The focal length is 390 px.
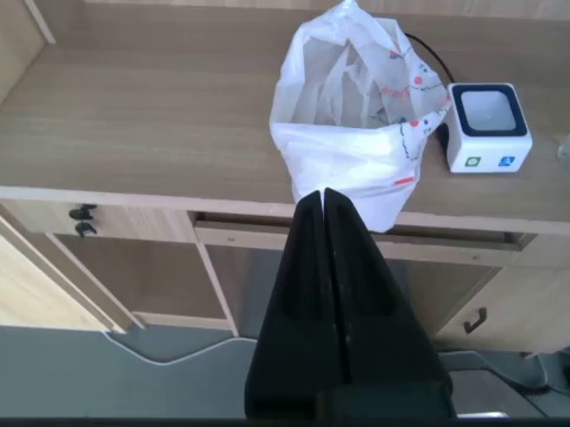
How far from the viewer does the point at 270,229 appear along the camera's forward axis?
1.707 feet

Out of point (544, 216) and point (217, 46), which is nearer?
point (544, 216)

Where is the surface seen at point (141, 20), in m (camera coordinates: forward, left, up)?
(0.654, 0.242, 0.325)

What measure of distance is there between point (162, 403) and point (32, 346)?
14.96 inches

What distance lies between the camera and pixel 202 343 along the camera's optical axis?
3.229ft

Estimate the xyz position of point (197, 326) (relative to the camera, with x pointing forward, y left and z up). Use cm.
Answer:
(98.4, 22.3, -28.9)

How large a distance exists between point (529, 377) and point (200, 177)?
930mm

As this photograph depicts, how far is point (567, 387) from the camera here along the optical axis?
906 mm

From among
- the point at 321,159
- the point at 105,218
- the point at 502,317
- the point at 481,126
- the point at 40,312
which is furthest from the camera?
the point at 40,312

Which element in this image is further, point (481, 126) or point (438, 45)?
point (438, 45)

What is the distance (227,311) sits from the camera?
2.728 feet

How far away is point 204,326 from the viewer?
3.225 ft

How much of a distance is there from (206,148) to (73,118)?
194 millimetres

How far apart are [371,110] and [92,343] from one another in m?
0.90

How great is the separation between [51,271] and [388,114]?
607 millimetres

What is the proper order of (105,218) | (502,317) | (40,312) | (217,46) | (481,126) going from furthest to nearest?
(40,312), (502,317), (217,46), (105,218), (481,126)

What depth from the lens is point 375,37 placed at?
490mm

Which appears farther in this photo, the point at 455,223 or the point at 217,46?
the point at 217,46

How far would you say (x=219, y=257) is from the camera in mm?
684

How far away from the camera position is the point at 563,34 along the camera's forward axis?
24.86 inches

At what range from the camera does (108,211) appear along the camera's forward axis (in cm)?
49.6

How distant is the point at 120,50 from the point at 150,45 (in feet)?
0.15

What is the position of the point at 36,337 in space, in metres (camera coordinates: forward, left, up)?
(0.993, 0.647, -0.322)
